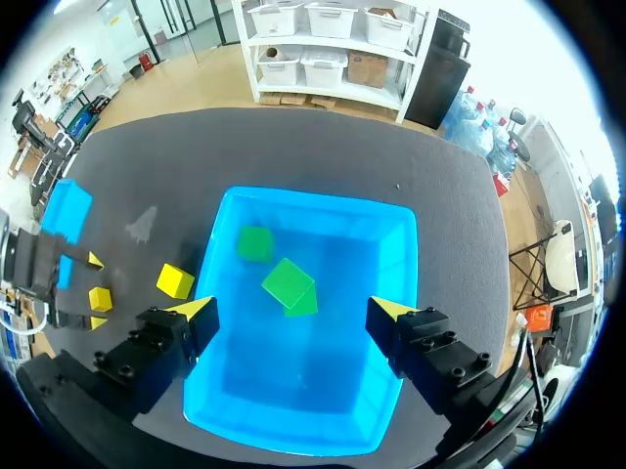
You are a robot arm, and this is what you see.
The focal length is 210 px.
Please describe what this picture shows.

A wide-angle view shows a robotic gripper above a dark tabletop holding a blue bin with green blocks inside, with yellow blocks to its left and white shelving in the background.

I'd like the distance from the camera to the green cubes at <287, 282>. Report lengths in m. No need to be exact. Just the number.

0.15

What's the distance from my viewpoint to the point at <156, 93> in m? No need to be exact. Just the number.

1.73

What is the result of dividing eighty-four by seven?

Twelve

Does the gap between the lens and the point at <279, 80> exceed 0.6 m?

yep

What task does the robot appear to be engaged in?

Sorting coloured blocks

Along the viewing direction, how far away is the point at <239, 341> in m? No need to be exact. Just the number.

0.19

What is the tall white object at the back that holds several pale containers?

A shelving unit

